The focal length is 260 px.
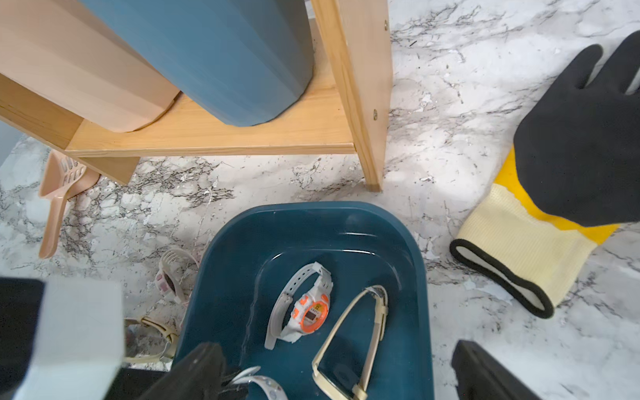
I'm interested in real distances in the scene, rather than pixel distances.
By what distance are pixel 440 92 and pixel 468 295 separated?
0.197m

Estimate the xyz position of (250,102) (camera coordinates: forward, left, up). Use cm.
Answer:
(20.2, 5.2, 6.9)

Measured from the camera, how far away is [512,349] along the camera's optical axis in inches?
6.89

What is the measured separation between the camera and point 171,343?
255 millimetres

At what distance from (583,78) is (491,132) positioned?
0.265 ft

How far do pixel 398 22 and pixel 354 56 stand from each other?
267 mm

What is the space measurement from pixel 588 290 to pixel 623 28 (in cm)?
25.0

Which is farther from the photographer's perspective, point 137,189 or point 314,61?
point 137,189

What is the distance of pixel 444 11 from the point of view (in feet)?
1.084

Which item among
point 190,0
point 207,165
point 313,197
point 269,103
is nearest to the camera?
point 190,0

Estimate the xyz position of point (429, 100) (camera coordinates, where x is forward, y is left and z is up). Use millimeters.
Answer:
(282, -118, 99)

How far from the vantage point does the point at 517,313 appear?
0.598 ft

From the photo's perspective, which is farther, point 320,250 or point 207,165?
point 207,165

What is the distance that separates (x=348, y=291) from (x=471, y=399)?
147 millimetres

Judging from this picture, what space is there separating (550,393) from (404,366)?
90mm

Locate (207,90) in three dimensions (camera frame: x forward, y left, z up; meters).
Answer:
(0.189, 0.079, 0.071)

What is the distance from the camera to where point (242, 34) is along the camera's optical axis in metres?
0.159

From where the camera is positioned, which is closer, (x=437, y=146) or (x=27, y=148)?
(x=437, y=146)

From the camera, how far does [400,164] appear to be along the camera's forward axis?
261 millimetres

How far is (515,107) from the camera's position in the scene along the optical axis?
248 millimetres

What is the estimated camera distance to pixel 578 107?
20.6 cm

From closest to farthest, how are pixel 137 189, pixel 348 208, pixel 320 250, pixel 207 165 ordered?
pixel 348 208 < pixel 320 250 < pixel 207 165 < pixel 137 189

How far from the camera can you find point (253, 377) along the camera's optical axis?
6.11 inches
